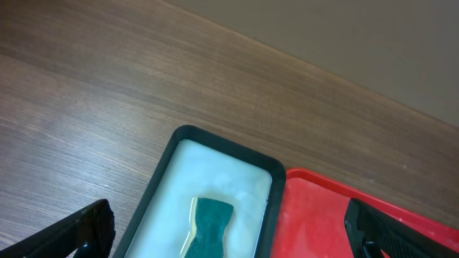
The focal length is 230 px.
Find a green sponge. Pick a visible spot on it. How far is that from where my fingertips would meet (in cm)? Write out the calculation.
Where the fingertips would meet: at (227, 211), depth ~ 9.5 cm
Green sponge: at (211, 211), depth ~ 32.5 cm
Ahead = object depth - fingertip depth = 32.5 - 9.5 = 23.0 cm
Right of the fingertips ~ -2.5 cm
Down from the fingertips ~ 8.0 cm
Total distance = sqrt(ahead**2 + right**2 + down**2) = sqrt(23.0**2 + (-2.5)**2 + 8.0**2) = 24.5 cm
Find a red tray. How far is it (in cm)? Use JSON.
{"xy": [311, 236], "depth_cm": 36.8}
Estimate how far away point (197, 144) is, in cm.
39.0
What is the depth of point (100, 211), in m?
0.09
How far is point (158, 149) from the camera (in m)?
0.38
